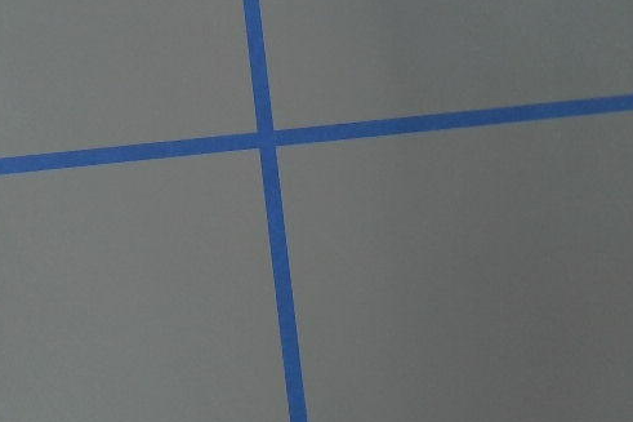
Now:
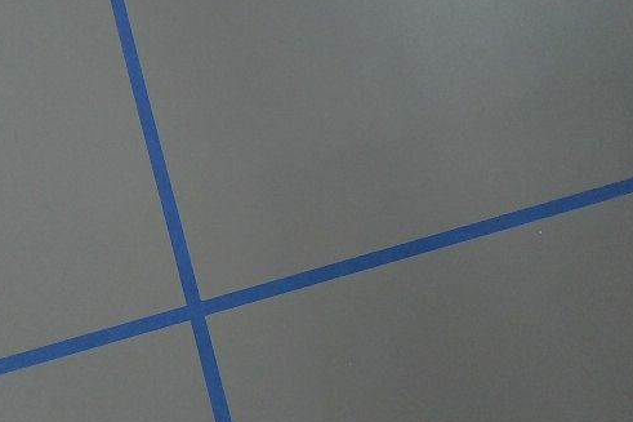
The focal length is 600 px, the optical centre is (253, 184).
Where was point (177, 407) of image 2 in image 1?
[233, 234]
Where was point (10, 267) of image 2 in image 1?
[72, 58]
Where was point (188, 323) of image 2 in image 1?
[257, 150]
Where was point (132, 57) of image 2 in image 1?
out of view
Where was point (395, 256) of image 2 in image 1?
[492, 118]
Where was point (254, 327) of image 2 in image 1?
[327, 167]
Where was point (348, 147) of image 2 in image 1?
out of view
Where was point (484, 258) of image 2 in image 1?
[588, 137]
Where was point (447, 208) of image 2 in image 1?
[560, 77]
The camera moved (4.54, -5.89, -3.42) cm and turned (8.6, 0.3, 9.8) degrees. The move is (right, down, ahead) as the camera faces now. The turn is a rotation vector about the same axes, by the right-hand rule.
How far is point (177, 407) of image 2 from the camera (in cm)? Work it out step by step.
Match in image 1: (233, 234)
Lens distortion: small
Without the rotation = (233, 234) rotated by (-8.6, -0.3, -9.8) degrees = (246, 329)
Shift in y = 329 − 407 = -78 px
Pixels from centre = 329 − 184 = 145 px
Depth = (focal length × move down − pixels from centre × move ahead) ÷ shift = (600 × (-5.89) − 145 × (-3.42)) ÷ (-78) = (-3534 − (-495.9)) ÷ (-78) = -3038.1 ÷ (-78) = 38.9 cm
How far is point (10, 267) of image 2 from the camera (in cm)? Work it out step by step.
Match in image 1: (72, 58)
Lens distortion: small
Without the rotation = (72, 58) rotated by (-8.6, -0.3, -9.8) degrees = (61, 181)
Shift in y = 181 − 267 = -86 px
Pixels from centre = 181 − 184 = -3 px
Depth = (focal length × move down − pixels from centre × move ahead) ÷ shift = (600 × (-5.89) − (-3) × (-3.42)) ÷ (-86) = (-3534 − 10.26) ÷ (-86) = -3544.26 ÷ (-86) = 41.2 cm
